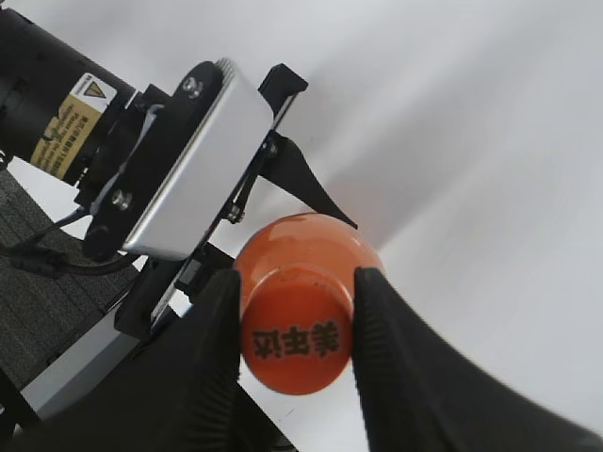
How distant is point (449, 124) from point (166, 72)? Give it in inches.
About 8.8 inches apart.

How distant is the cap at (297, 351) from point (350, 416)? Give it in inches.
About 10.7 inches apart.

How distant is point (321, 145) from point (316, 370)? Give it in inches.
About 10.2 inches apart.

How distant is point (394, 435) from point (523, 85)? Give it in inches.
About 12.9 inches apart.

How far off is point (166, 72) from whoever took this picture? Give it in inches.
It's about 14.6 inches away.

Depth estimate for the cap at (297, 351), please. Give it in inches.
Approximately 4.5 inches.

If I'm looking through this camera, how far away is point (394, 435)? Give it in inches.
Maybe 3.0 inches.

